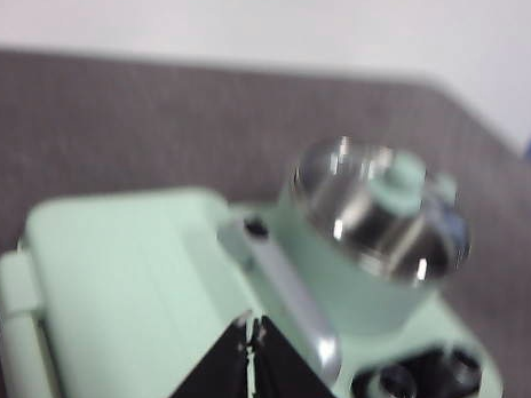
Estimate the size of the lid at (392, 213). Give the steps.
Physical size ≈ 15.3 cm
Endpoints: (302, 157), (464, 259)
Apparent size = √((464 − 302)² + (259 − 157)²) = 191 px
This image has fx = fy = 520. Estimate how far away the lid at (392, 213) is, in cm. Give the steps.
Depth = focal length × physical size / apparent size = 520 × 15.3 / 191 = 41.7 cm
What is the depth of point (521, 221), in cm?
78.9
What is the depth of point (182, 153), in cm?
62.8
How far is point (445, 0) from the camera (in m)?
1.00
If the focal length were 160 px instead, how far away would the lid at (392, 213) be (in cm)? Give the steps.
Depth = focal length × physical size / apparent size = 160 × 15.3 / 191 = 12.8 cm
